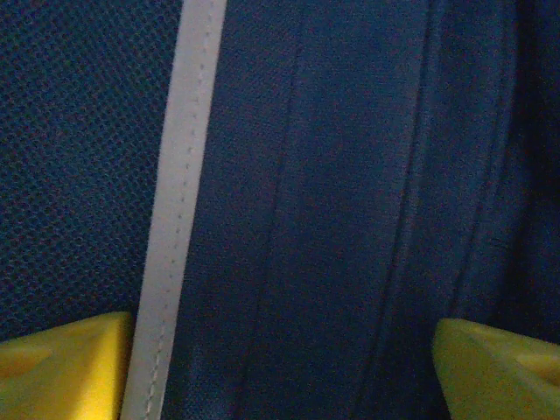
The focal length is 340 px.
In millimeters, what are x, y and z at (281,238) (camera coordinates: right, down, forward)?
(0, 8, 98)

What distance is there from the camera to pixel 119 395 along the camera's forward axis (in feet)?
0.279

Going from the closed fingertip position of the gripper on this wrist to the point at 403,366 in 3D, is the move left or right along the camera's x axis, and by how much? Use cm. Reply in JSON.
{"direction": "right", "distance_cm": 3.7}

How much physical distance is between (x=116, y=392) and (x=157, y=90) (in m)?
0.077

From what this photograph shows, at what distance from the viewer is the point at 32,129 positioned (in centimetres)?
8.4

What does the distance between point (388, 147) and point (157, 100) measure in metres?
0.067

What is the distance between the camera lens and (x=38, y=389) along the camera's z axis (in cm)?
5.9

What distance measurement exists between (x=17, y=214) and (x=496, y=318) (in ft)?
0.468

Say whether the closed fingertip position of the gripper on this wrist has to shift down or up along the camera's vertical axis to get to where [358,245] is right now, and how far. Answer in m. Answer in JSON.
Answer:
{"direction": "up", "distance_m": 0.023}

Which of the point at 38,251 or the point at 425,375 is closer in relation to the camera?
the point at 38,251

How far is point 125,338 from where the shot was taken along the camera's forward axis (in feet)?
0.283

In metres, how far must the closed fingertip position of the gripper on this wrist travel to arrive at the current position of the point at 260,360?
0.012

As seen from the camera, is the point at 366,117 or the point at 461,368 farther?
the point at 366,117

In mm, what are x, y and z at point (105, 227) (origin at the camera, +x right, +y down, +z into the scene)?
(-45, 5, 88)

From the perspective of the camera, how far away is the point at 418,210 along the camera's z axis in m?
0.104

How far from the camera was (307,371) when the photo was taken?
10.0cm

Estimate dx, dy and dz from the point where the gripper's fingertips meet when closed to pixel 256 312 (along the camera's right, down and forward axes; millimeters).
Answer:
(-8, -5, 3)

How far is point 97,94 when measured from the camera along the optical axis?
8.7cm

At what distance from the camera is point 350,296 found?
0.102 m

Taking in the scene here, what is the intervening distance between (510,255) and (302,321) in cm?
7.2

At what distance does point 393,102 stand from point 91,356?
0.341 feet

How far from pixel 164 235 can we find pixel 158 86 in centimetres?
4.0

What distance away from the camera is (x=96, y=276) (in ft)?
0.283

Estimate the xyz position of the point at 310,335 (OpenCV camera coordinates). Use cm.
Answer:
(0.9, 3.7, 10.0)
